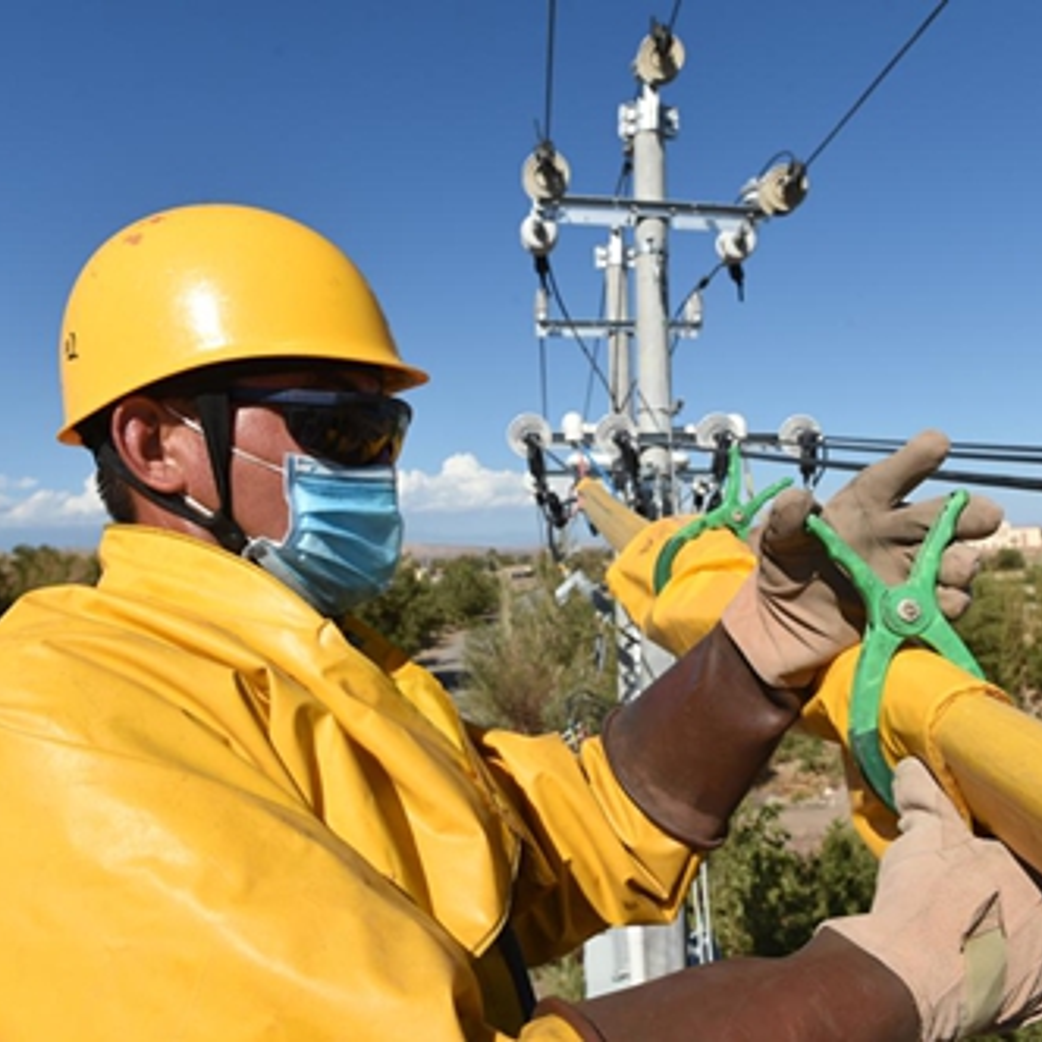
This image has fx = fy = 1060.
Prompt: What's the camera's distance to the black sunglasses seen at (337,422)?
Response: About 0.786 m.

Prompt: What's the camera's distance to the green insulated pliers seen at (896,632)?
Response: About 0.678 m.

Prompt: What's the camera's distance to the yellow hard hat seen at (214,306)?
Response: About 0.755 m.

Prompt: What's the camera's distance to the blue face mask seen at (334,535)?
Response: About 0.781 m.

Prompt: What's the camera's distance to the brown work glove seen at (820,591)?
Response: About 0.739 m.

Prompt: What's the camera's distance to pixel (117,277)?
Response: About 0.770 m.

